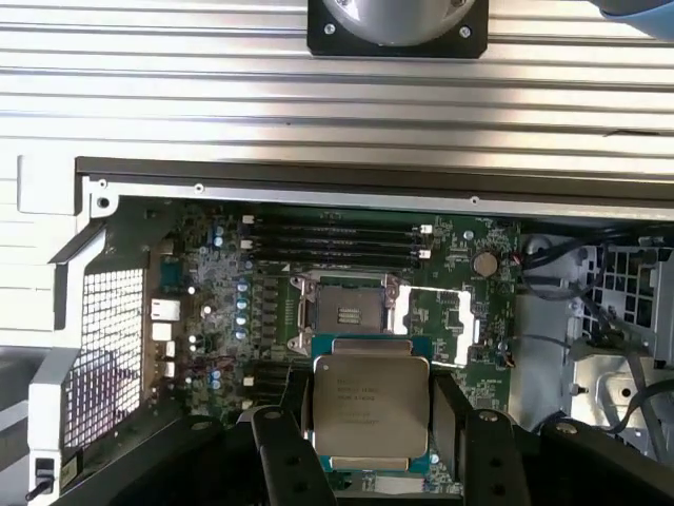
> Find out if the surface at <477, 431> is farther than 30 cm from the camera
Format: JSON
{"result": false}
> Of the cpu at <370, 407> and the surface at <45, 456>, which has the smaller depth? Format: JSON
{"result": "cpu at <370, 407>"}
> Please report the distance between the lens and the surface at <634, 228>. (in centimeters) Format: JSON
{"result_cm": 33.0}
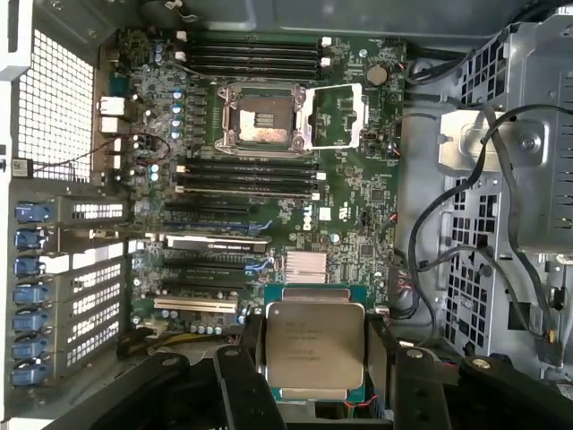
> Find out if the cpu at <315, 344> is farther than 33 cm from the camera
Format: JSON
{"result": false}
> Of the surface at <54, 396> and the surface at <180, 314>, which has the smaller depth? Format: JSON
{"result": "surface at <54, 396>"}
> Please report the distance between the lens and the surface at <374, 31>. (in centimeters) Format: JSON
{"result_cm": 36.0}
